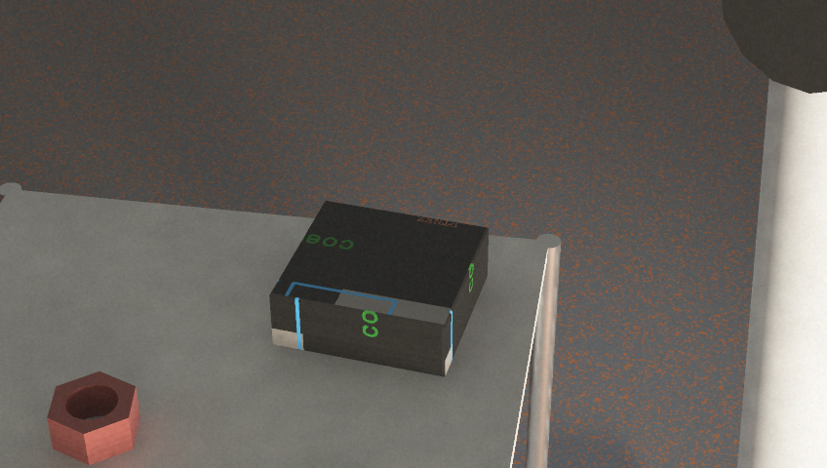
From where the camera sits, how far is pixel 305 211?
73.32 inches

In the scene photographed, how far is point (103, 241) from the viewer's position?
743 millimetres

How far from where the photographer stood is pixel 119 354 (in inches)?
26.67

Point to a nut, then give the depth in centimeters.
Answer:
(99, 431), 61.6 centimeters

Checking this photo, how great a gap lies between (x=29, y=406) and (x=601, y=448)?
959 mm

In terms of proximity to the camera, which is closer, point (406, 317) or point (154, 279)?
point (406, 317)

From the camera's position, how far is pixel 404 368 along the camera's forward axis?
66.7 centimetres

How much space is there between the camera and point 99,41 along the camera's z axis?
7.197 ft

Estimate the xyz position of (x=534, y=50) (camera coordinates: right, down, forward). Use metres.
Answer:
(0.166, -0.251, 2.168)

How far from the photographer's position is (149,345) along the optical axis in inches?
26.85

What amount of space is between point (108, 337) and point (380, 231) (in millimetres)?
127

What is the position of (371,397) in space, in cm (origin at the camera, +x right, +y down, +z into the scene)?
(-1.7, 6.7, 65.5)

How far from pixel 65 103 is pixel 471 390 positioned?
1.499 m

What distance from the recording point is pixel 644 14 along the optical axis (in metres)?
2.250

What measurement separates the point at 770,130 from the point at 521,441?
82.7 cm

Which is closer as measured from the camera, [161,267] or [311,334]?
[311,334]

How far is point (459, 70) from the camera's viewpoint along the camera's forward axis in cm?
212.4

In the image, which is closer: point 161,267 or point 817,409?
point 161,267
